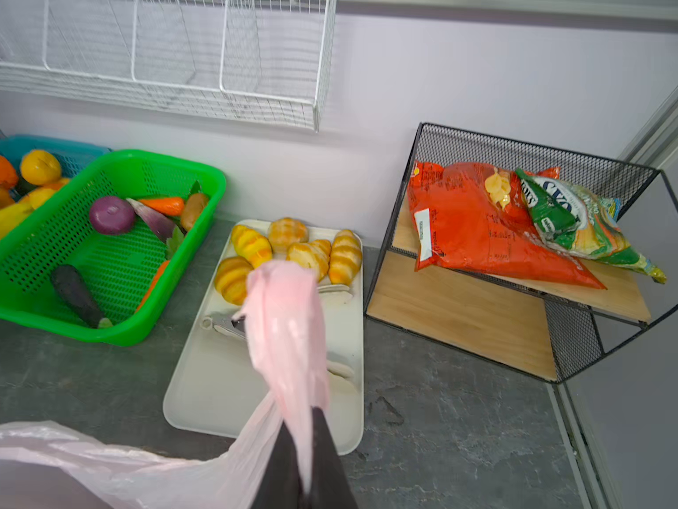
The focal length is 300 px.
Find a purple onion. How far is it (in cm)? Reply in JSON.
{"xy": [110, 212], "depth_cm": 55.3}
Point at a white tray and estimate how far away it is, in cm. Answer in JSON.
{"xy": [216, 387], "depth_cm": 42.0}
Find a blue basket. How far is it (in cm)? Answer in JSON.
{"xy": [75, 159], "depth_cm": 65.1}
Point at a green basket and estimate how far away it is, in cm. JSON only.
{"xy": [5, 288], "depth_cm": 44.0}
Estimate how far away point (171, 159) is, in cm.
60.8
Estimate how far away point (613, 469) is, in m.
0.360
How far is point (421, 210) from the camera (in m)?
0.365
